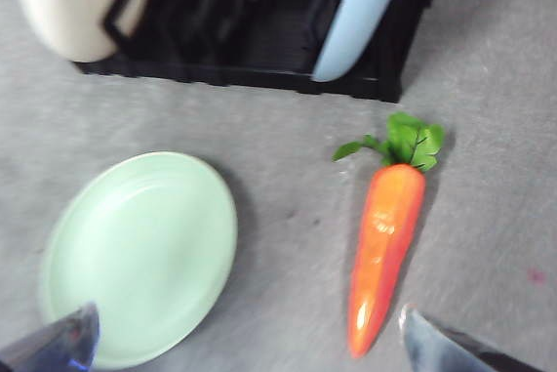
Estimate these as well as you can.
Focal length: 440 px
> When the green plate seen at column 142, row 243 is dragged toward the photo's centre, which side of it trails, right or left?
left
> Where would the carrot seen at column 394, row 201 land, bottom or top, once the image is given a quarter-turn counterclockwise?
top
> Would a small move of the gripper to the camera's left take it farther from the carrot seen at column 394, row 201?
yes
